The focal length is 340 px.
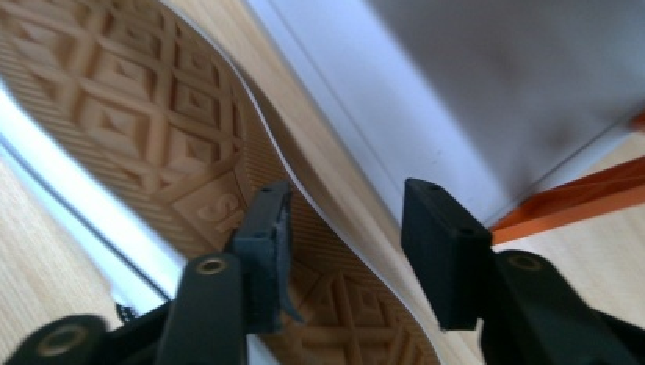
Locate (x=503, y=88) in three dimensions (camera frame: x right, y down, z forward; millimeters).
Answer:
(96, -50, 181)

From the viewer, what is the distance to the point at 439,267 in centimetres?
7.9

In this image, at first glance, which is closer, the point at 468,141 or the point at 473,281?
the point at 473,281

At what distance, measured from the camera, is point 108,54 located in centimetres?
10.1

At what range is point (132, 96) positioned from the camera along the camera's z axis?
0.316 feet

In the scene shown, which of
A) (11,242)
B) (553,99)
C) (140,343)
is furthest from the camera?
(553,99)

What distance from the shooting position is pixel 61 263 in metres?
0.159

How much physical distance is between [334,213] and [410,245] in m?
0.080

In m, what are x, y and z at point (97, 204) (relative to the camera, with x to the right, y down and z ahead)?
(-0.057, 0.006, 0.085)

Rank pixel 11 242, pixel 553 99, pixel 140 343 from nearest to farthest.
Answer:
1. pixel 140 343
2. pixel 11 242
3. pixel 553 99

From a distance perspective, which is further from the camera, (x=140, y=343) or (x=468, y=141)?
(x=468, y=141)

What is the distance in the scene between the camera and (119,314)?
15.9cm

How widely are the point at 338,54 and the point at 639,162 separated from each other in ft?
0.476

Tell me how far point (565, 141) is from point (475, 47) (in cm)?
7.1

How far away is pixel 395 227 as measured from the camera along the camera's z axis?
17.5 centimetres

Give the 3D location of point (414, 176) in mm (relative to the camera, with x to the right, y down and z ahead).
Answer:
(46, -3, 171)

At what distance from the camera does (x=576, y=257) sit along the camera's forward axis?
188mm

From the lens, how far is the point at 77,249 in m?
0.161

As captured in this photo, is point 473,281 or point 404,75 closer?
point 473,281

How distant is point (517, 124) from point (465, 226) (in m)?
0.134

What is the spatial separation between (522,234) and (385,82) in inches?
3.83

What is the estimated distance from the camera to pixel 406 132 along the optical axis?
0.173 m

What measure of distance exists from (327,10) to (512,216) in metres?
0.141
